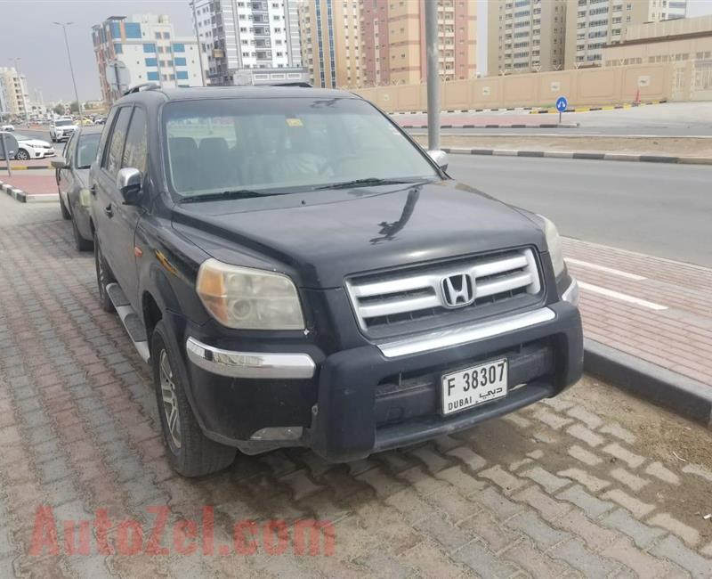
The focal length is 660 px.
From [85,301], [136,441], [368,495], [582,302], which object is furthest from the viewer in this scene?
[85,301]

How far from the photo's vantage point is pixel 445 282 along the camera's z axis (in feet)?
8.86

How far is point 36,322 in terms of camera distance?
5.85 m

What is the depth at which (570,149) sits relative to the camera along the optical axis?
63.6 feet

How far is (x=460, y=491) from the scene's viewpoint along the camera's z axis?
119 inches

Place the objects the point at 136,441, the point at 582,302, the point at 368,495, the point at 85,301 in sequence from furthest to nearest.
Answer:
1. the point at 85,301
2. the point at 582,302
3. the point at 136,441
4. the point at 368,495

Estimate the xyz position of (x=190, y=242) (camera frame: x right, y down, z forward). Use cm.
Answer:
(-73, -21, 291)

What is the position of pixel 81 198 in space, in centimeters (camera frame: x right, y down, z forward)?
(-323, -107, 776)

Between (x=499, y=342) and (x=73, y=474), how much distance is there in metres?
2.22

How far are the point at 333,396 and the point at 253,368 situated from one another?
0.33 meters

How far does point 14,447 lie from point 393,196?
8.15 feet

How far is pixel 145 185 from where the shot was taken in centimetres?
356

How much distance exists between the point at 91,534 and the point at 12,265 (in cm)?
647

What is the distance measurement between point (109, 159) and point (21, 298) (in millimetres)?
2480

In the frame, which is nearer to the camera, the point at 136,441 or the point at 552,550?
the point at 552,550

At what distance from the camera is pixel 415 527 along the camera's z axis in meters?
2.78

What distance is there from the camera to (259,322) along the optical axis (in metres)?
2.57

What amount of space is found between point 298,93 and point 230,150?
0.74 m

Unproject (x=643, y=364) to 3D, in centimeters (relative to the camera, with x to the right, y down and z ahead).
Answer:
(174, 46, 400)

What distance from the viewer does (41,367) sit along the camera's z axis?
188 inches

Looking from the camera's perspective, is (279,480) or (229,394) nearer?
(229,394)

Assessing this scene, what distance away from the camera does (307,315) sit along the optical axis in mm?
2547

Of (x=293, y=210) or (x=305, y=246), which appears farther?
(x=293, y=210)
